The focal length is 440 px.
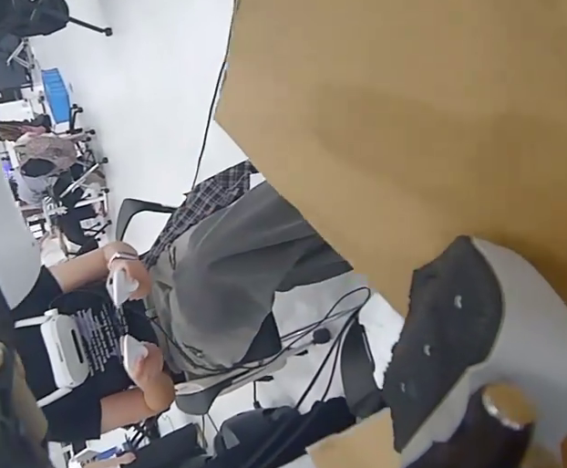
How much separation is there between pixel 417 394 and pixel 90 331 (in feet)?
3.36

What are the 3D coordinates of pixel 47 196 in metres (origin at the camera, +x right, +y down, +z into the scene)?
(-2.243, -0.341, 3.824)

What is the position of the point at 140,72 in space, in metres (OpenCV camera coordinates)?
(-0.797, -0.885, 2.298)

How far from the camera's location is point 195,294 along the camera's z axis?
2.704 ft

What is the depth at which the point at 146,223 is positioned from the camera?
1167 millimetres

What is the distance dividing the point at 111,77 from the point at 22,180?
1.66m

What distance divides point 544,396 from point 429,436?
21mm

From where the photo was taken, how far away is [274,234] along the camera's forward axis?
2.478 ft

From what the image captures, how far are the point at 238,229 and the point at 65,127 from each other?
3.71 m

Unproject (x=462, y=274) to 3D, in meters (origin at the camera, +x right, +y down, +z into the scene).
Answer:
(0.036, 0.008, 0.095)

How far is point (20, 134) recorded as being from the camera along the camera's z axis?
3.67m

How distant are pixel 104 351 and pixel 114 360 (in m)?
0.03

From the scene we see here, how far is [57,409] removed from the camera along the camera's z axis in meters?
0.89

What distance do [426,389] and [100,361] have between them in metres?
1.01

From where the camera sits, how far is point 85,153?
145.25 inches

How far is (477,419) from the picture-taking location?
0.244 ft

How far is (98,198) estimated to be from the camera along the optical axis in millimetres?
3709

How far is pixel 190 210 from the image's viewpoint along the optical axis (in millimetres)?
995
